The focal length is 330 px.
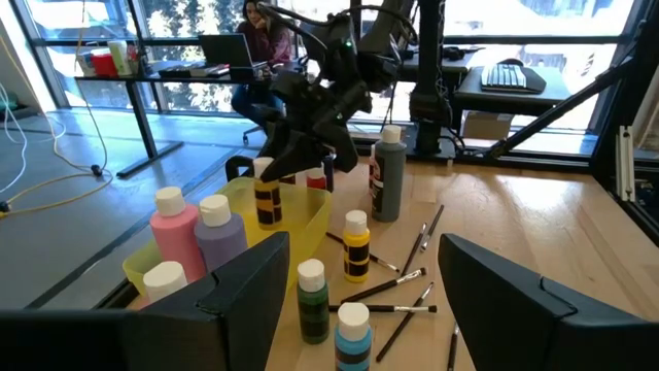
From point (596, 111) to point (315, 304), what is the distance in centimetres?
356.4

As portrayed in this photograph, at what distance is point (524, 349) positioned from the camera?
0.066 m

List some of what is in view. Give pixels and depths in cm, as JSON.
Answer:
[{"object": "small white-capped paint bottle", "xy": [269, 198], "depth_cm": 44.5}]

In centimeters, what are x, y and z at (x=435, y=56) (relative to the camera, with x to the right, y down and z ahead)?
(20.6, -26.7, 66.8)

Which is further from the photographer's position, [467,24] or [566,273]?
[467,24]

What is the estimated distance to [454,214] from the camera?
59.6 centimetres

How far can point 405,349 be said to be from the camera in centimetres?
36.4

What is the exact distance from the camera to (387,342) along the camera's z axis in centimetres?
36.9

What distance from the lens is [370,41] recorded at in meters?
0.510

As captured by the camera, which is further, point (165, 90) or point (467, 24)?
point (165, 90)

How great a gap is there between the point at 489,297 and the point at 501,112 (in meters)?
1.150

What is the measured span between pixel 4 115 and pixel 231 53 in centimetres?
335.3

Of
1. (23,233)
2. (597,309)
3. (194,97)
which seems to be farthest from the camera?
(194,97)

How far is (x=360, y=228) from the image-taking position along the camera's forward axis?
0.416 metres

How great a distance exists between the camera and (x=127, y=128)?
3601 mm

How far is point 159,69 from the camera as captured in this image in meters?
2.222

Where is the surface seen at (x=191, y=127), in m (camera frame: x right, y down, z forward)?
(-1.547, -0.672, 3.628)

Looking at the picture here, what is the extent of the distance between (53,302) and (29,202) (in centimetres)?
124.0
